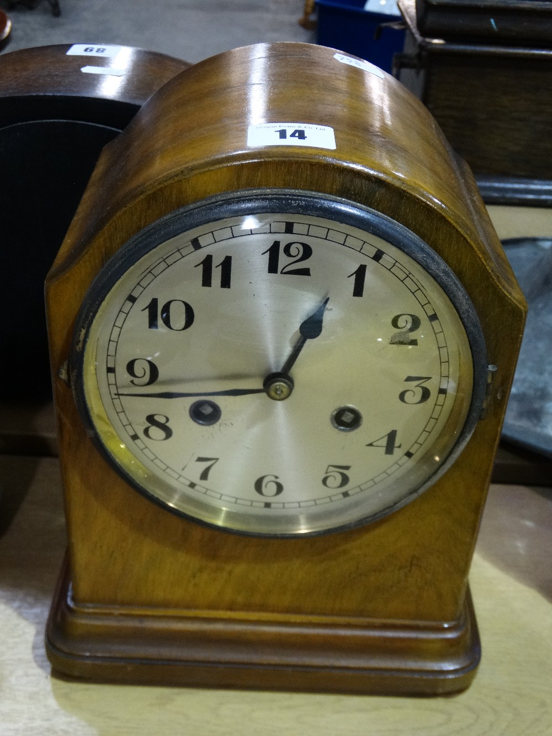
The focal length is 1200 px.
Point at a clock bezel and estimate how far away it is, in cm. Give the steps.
Position in the image: (291, 207)
Edges: (88, 295), (479, 324)
Span in the image = sqrt((479 - 88)^2 + (324 - 295)^2) = 392 px
True span ≈ 17.7 cm
Distance from the camera = focal length * true span / span in the image = 1200 * 17.7 / 392 = 54.2 cm
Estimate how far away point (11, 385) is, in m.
0.832
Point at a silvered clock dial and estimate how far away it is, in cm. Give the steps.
Position in the image: (277, 364)
Edges: (74, 351), (483, 375)
Span in the image = sqrt((483 - 74)^2 + (375 - 351)^2) = 410 px
True span ≈ 19.7 cm
Distance from the camera = focal length * true span / span in the image = 1200 * 19.7 / 410 = 57.7 cm
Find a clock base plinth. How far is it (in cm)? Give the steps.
Position in the image: (258, 650)
Edges: (46, 638), (476, 662)
Span in the image = sqrt((476 - 46)^2 + (662 - 638)^2) = 431 px
True span ≈ 23.7 cm
Distance from the camera = focal length * true span / span in the image = 1200 * 23.7 / 431 = 66.0 cm
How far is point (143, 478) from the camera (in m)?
0.607
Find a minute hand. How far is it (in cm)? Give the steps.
Position in the image: (196, 393)
Edges: (116, 395), (264, 391)
Span in the image = sqrt((264 - 116)^2 + (395 - 391)^2) = 148 px
True span ≈ 7.2 cm
Distance from the camera = focal length * true span / span in the image = 1200 * 7.2 / 148 = 58.4 cm
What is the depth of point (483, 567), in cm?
76.0
